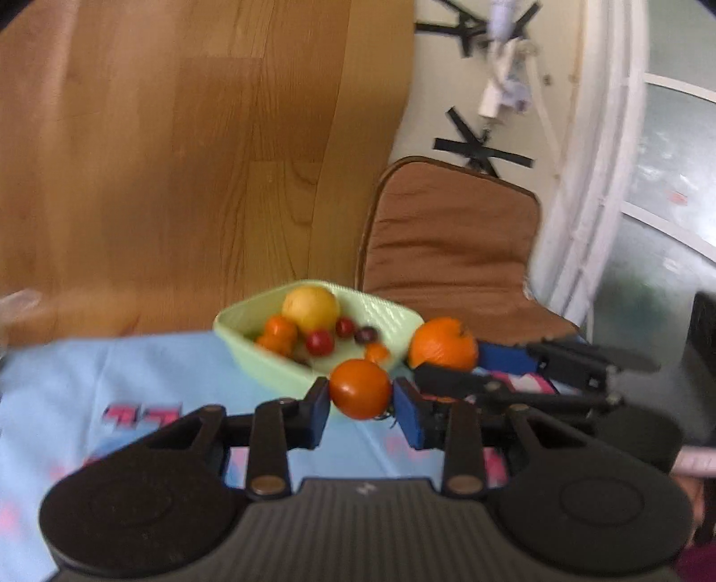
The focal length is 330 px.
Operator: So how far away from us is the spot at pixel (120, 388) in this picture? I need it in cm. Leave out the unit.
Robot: 24.8
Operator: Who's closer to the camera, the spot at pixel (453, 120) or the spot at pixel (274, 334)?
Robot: spot at pixel (274, 334)
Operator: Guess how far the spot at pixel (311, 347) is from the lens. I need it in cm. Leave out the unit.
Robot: 34.6
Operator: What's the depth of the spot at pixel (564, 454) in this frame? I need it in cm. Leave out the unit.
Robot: 6.2
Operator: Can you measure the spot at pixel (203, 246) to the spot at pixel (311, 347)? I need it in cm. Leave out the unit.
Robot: 18.2
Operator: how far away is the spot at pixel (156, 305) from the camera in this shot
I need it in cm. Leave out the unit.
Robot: 36.0
